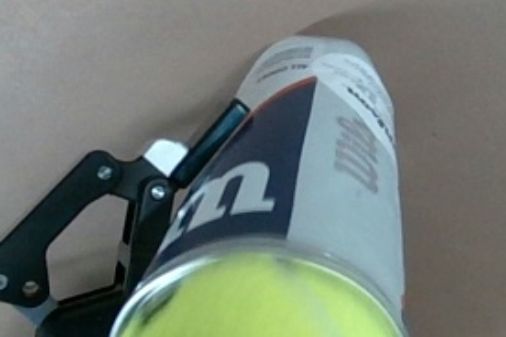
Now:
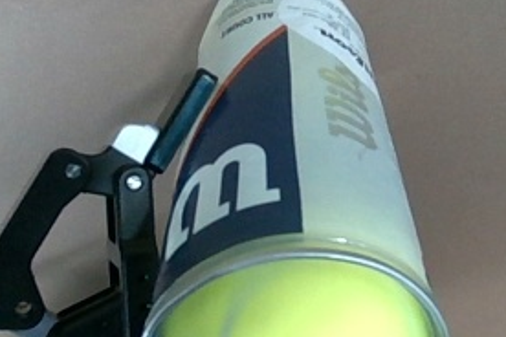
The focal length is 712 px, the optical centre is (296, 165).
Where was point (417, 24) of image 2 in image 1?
[439, 84]
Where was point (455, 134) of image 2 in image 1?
[463, 195]
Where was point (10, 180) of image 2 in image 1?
[32, 175]
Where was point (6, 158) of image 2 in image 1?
[32, 154]
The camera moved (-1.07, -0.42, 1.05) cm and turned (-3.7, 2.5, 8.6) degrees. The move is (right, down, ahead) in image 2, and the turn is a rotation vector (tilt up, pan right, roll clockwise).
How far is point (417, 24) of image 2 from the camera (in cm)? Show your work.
Same point in image 1: (439, 84)
Lens distortion: small
Without the rotation = (439, 84) rotated by (3.7, -2.5, -8.6) degrees = (391, 20)
Parallax in x = 391 − 417 = -26 px
Pixels from centre = 391 − 296 = 95 px
Depth = (focal length × move right − pixels from centre × move ahead) ÷ parallax = (712 × (-1.07) − 95 × 1.05) ÷ (-26) = (-761.84 − 99.75) ÷ (-26) = -861.59 ÷ (-26) = 33.1 cm
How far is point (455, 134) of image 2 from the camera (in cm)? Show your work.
Same point in image 1: (463, 195)
Lens distortion: small
Without the rotation = (463, 195) rotated by (3.7, -2.5, -8.6) degrees = (430, 126)
Parallax in x = 430 − 455 = -25 px
Pixels from centre = 430 − 296 = 134 px
Depth = (focal length × move right − pixels from centre × move ahead) ÷ parallax = (712 × (-1.07) − 134 × 1.05) ÷ (-25) = (-761.84 − 140.7) ÷ (-25) = -902.54 ÷ (-25) = 36.1 cm
